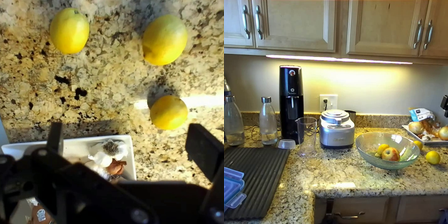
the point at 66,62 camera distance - 15.5 inches.
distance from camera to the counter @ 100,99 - 17.0 inches.
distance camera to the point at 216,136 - 18.5 inches.
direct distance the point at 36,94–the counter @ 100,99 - 4.9 inches.
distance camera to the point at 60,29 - 12.3 inches.
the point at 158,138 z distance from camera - 18.7 inches.
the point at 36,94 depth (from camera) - 16.8 inches.
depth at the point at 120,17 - 14.1 inches.
